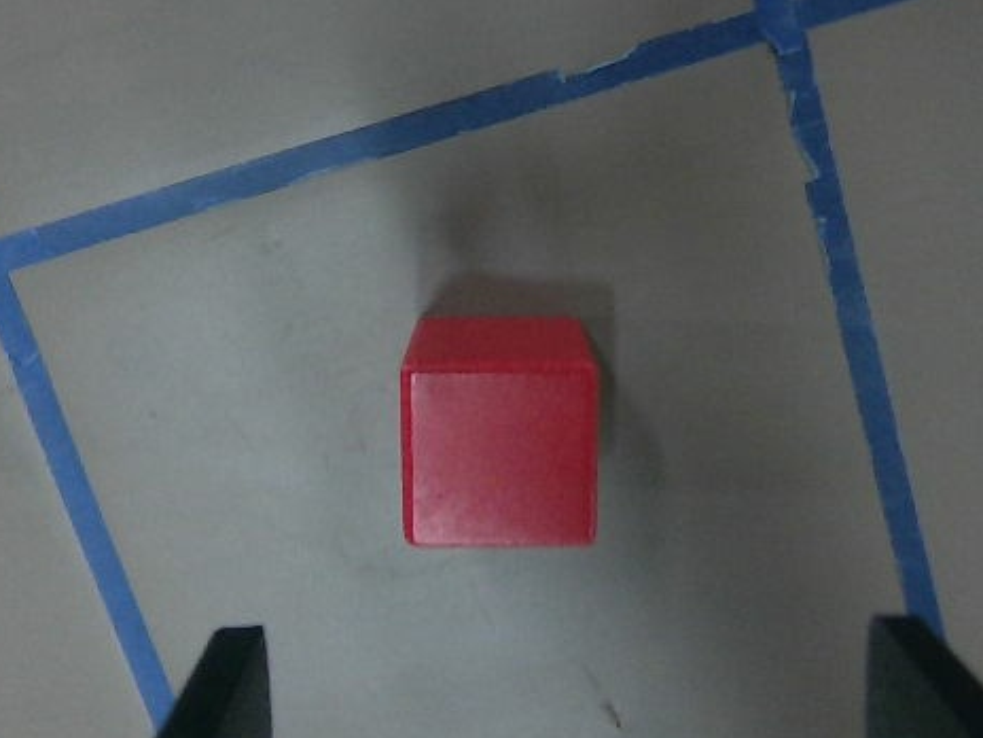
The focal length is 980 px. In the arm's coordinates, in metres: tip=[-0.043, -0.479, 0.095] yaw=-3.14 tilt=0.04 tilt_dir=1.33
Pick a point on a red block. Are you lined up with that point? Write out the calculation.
Red block: pixel (501, 391)
Where the gripper would land: (540, 472)
Offset right in the image ≈ -0.010 m
Offset up in the image ≈ 0.021 m
Image right, in the arm's axes = (cos(yaw), sin(yaw)) = (cos(-3.14), sin(-3.14)) = (-1.000, -0.002)
Image up, in the arm's axes = (-sin(yaw), cos(yaw)) = (0.002, -1.000)
Move = offset right * image right + offset up * image up = -0.010 * (-1.000, -0.002) + 0.021 * (0.002, -1.000) = (0.010, -0.021) m
Target = tip + move = (-0.043, -0.479) + (0.010, -0.021) = (-0.033, -0.500) m
Distance to move = sqrt(0.010^2 + (-0.021)^2) = 0.023 m
Lined up (within 0.02 m)? 0.023 >= 0.02, so no
